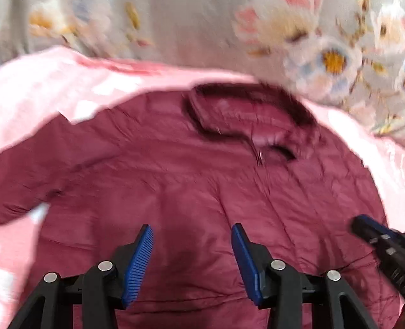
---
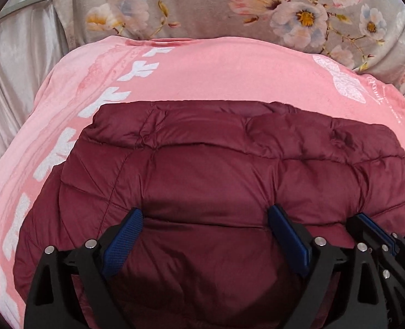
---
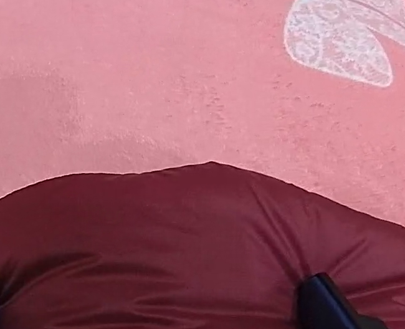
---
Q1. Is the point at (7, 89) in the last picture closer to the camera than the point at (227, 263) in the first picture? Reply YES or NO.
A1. NO

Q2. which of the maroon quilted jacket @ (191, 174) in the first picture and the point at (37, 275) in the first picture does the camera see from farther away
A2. The maroon quilted jacket @ (191, 174) in the first picture

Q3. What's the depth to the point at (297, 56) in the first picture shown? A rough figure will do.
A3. About 36 centimetres

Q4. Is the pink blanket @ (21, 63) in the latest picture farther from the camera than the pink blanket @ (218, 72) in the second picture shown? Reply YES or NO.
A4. NO

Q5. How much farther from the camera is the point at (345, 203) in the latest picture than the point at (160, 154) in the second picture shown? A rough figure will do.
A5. 8 centimetres

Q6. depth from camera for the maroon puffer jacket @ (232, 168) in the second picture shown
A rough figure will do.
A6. About 12 centimetres

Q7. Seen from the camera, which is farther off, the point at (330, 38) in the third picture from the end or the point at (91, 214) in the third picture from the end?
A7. The point at (330, 38) in the third picture from the end

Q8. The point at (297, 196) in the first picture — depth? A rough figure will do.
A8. About 22 centimetres

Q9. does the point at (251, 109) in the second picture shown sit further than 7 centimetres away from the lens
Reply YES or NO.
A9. YES

